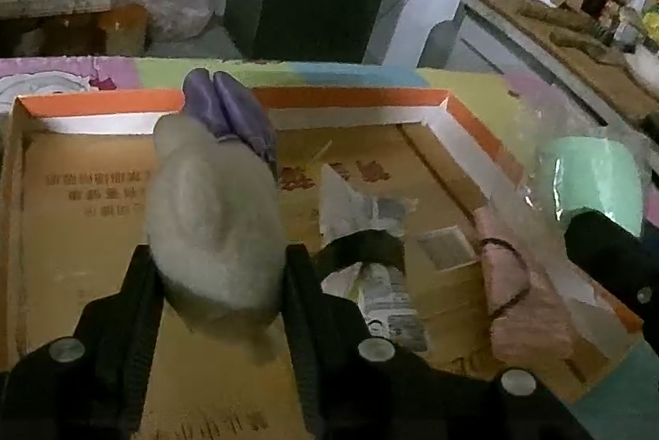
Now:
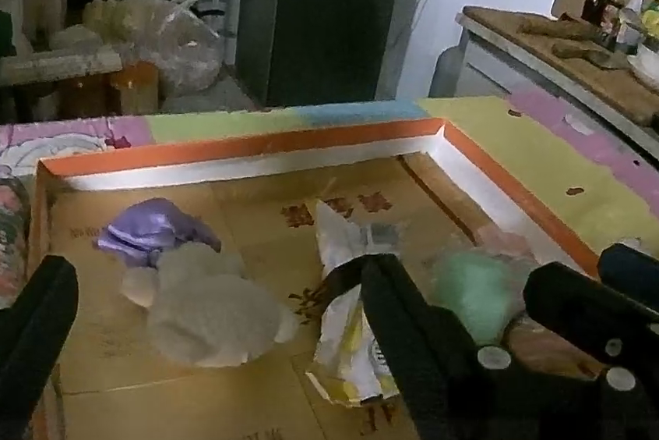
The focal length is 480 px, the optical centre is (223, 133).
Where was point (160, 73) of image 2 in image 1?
[148, 17]
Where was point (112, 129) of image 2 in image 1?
[98, 70]
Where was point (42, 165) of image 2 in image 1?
[20, 103]
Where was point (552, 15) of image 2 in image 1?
[551, 3]
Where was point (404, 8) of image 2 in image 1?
out of view
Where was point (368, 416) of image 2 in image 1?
hidden
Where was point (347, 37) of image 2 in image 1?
out of view
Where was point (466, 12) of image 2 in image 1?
out of view
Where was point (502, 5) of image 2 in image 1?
out of view
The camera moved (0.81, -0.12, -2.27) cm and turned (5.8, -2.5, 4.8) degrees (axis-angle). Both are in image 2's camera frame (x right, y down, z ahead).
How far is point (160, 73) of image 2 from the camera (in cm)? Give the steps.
Match in image 1: (148, 17)
Lens distortion: small
Corrected for the turn = (148, 17) rotated by (-5.8, 2.5, -4.8) degrees = (163, 73)
Shift in x = 163 - 160 = 3 px, too small to triangulate
Estimated depth ≈ 100.1 cm
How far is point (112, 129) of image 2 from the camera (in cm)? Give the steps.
Match in image 1: (98, 70)
Lens distortion: small
Corrected for the turn = (98, 70) rotated by (-5.8, 2.5, -4.8) degrees = (118, 129)
Shift in x = 118 - 112 = 6 px, too small to triangulate
Estimated depth ≈ 37.2 cm
